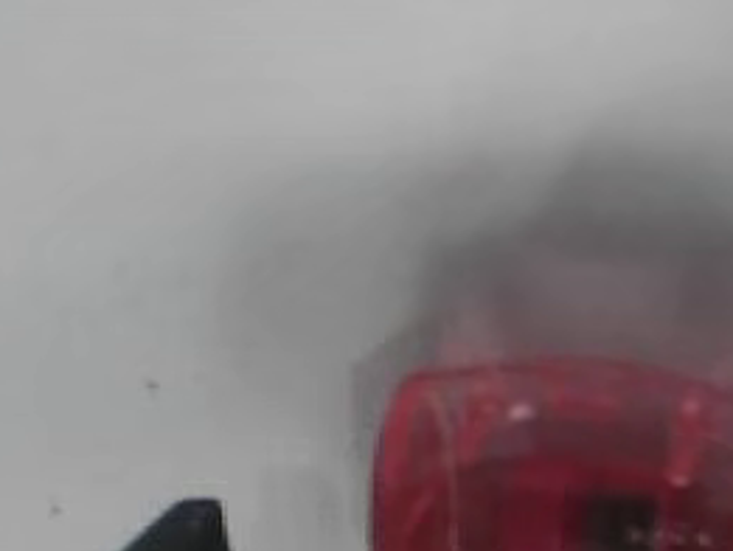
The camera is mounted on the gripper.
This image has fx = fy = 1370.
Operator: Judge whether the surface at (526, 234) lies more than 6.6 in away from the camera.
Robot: no
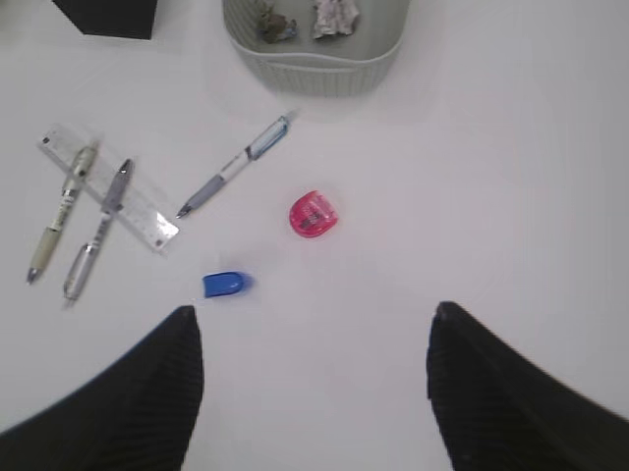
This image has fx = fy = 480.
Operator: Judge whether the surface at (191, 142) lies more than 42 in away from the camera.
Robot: no
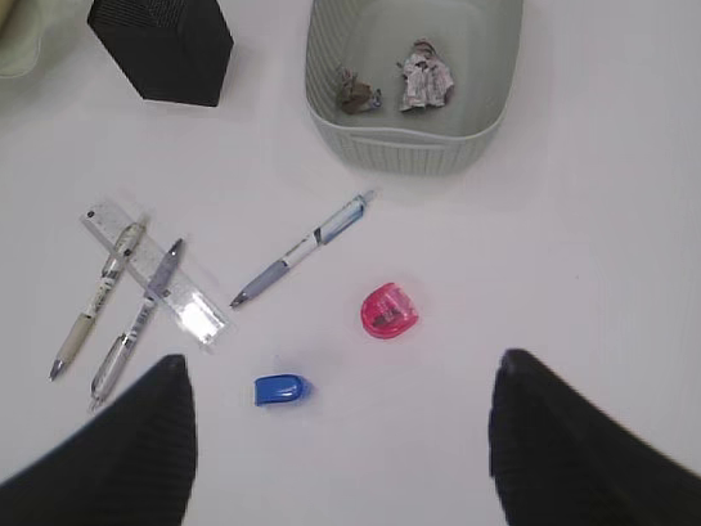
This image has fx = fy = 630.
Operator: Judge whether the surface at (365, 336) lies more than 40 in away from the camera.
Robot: no
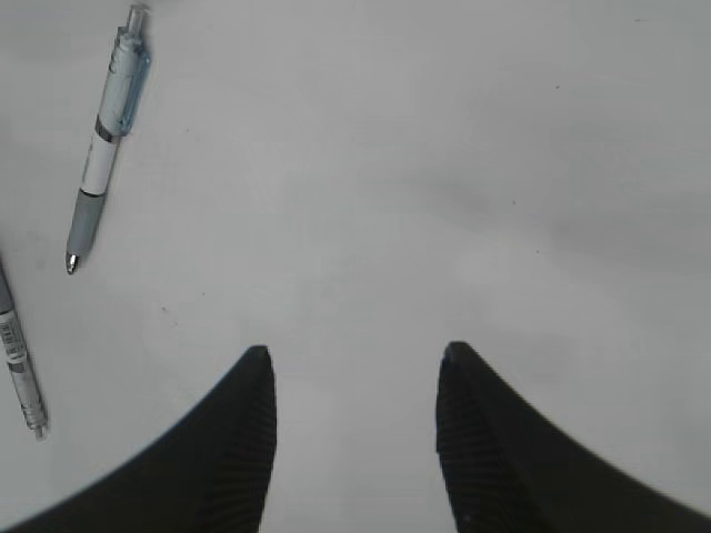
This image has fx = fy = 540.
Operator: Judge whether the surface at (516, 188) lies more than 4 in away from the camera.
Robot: yes
